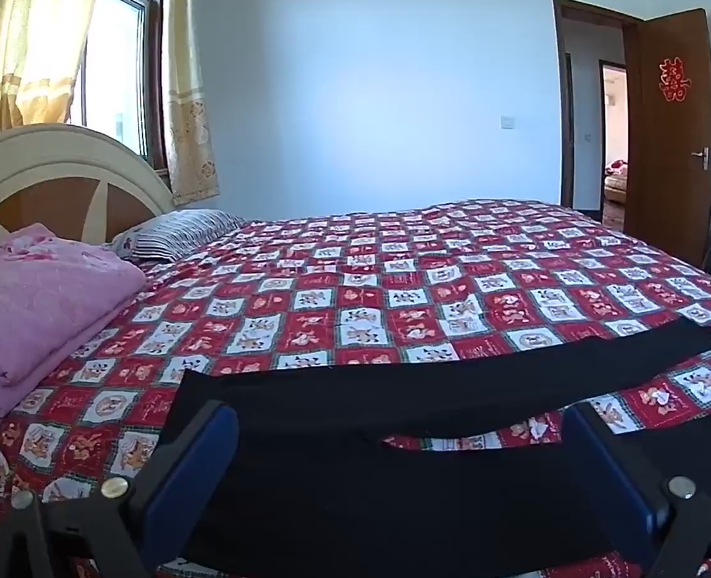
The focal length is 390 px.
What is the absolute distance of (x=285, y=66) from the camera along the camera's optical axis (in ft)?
7.377

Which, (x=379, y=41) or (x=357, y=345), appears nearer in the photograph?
(x=357, y=345)

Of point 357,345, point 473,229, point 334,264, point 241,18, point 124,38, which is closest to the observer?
point 357,345

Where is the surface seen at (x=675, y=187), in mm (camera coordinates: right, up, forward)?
(2296, 757, 2035)

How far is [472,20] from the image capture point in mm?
2106

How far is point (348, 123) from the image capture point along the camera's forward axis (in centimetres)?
239.4

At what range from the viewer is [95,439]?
407mm

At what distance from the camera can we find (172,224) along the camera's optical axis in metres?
1.365

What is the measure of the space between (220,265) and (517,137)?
221.8 cm

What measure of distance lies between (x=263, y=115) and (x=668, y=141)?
2.911 metres

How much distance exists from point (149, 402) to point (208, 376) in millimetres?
102

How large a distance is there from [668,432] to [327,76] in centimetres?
257.1

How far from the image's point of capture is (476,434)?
1.296 feet

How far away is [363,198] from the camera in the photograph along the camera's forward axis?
2.559 metres

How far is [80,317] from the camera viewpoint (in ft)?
2.123

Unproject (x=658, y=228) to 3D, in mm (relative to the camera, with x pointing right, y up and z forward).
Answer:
(2329, 486, 2317)

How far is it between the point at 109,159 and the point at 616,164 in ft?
16.334

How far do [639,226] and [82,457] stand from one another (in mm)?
3548

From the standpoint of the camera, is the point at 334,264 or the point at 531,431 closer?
the point at 531,431

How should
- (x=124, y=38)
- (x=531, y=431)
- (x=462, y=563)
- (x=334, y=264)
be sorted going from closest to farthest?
(x=462, y=563), (x=531, y=431), (x=334, y=264), (x=124, y=38)

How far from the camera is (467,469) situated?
340 millimetres

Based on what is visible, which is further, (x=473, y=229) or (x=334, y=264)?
(x=473, y=229)

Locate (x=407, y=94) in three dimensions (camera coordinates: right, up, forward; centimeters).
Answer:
(32.0, 128.5, 232.4)
